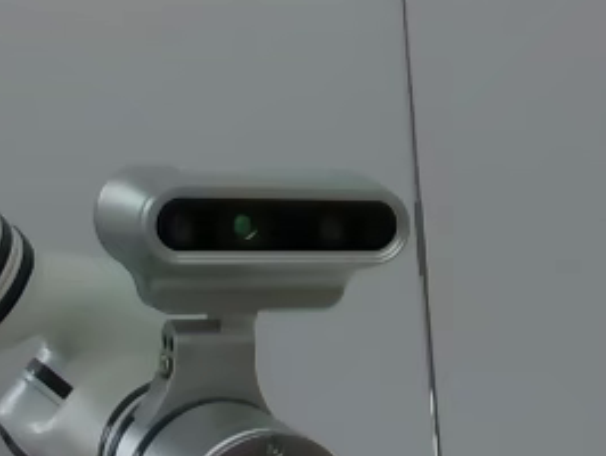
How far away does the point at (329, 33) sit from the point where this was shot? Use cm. ~80.4 centimetres
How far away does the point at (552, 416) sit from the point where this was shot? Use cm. ~82.9 centimetres
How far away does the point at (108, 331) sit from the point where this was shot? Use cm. ~47.1 centimetres
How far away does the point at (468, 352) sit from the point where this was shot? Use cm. ~82.5 centimetres
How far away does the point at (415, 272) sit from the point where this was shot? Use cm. ~82.0 centimetres
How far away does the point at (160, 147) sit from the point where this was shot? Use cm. ~80.9 centimetres
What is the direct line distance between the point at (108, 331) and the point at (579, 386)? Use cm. ~43.0 centimetres
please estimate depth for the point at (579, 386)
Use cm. ~82.7 centimetres
